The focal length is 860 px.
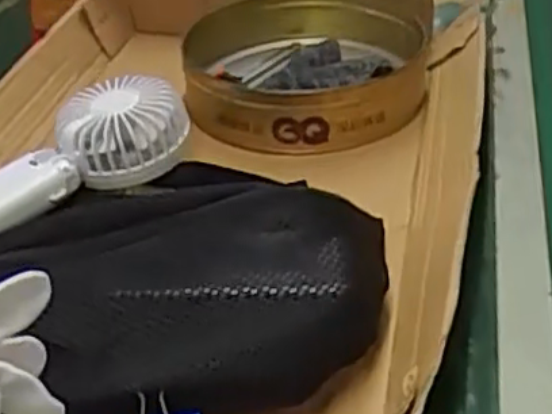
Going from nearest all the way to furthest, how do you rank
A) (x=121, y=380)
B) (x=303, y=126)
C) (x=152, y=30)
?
1. (x=121, y=380)
2. (x=303, y=126)
3. (x=152, y=30)

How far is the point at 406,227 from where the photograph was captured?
0.53 metres

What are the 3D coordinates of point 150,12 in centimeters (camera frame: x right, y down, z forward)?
(-10.7, -16.7, 74.5)

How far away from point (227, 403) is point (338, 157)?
0.26 meters

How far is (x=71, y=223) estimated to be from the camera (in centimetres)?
44.7

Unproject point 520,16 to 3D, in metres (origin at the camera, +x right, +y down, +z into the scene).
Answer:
(0.237, -0.185, 0.830)

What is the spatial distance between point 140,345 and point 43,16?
104.3 cm

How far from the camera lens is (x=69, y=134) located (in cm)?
56.0

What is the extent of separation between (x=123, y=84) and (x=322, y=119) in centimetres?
13.7

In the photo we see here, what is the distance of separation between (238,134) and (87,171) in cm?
11.8

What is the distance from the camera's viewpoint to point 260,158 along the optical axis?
2.030 feet

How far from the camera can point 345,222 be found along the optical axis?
45.6 cm

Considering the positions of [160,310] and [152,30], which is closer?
[160,310]

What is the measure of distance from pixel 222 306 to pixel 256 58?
0.37m

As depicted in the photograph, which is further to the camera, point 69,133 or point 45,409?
point 69,133

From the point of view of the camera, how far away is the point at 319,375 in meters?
0.41

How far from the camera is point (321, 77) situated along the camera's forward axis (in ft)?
2.10

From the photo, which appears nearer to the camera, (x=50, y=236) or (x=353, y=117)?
(x=50, y=236)

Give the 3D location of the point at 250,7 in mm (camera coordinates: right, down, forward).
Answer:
(-21, -171, 740)

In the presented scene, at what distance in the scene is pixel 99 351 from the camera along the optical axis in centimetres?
40.5

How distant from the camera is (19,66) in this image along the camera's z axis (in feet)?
2.19

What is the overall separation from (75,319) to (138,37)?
40.2 cm

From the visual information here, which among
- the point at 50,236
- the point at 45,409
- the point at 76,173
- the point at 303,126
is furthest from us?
the point at 303,126
